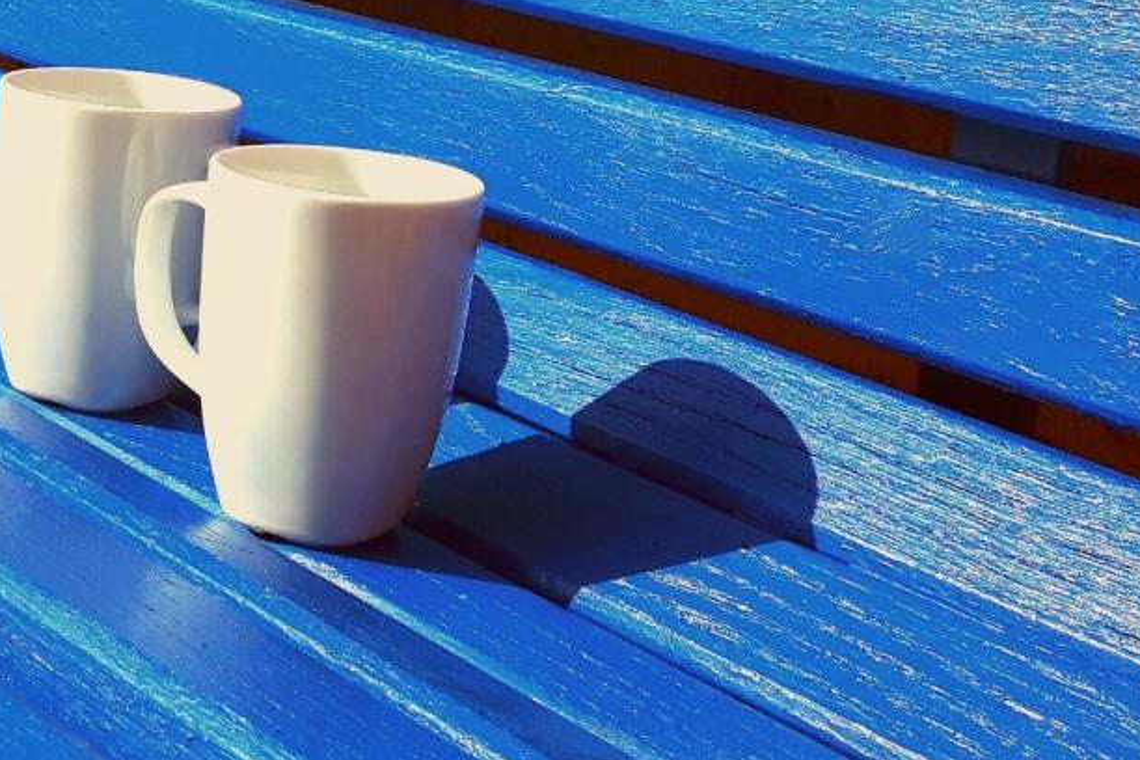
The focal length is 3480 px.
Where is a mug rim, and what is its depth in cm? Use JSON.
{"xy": [379, 161], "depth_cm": 102.4}
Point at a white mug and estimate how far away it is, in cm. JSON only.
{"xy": [315, 326], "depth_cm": 94.9}
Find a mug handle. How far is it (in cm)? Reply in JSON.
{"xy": [161, 282], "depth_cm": 102.2}
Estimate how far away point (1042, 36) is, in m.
0.981
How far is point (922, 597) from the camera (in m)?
0.971
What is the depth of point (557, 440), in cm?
108.3
